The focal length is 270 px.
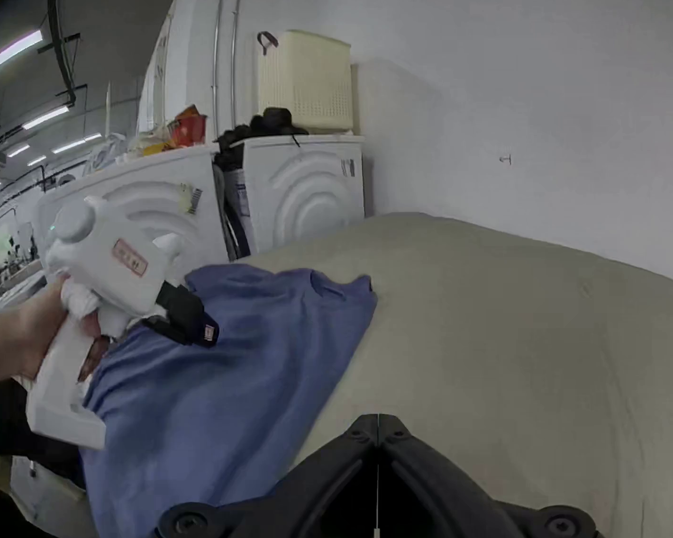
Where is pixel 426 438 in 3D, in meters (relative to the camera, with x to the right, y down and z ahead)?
(0.073, 0.145, 0.190)

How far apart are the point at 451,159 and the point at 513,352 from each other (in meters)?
0.898

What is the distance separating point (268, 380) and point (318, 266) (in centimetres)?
33.9

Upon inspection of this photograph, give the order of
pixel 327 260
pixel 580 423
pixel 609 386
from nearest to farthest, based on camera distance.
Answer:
1. pixel 580 423
2. pixel 609 386
3. pixel 327 260

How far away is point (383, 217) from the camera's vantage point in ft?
3.407

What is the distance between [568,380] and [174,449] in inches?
16.87

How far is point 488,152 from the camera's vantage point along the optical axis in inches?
32.46

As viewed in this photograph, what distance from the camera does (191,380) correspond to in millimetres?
288

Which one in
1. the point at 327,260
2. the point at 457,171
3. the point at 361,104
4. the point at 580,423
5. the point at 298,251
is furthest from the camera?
the point at 361,104

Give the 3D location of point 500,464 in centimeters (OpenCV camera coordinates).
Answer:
(12.7, 15.6, 14.7)

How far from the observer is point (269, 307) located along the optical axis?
1.411 ft

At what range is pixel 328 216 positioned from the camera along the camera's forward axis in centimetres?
106.4

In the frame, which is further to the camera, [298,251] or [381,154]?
[381,154]

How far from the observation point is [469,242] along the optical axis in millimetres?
692

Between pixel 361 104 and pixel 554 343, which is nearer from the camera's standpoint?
pixel 554 343

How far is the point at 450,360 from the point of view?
27.6 centimetres

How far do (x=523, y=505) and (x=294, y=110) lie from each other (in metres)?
1.186

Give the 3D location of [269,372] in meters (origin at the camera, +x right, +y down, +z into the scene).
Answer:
(-0.081, 0.118, 0.295)

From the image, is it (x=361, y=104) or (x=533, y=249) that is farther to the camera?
(x=361, y=104)

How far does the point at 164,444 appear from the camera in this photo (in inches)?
8.05

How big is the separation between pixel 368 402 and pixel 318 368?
0.252 ft

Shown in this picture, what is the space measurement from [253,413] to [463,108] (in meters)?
1.117

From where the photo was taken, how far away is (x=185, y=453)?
0.197 metres
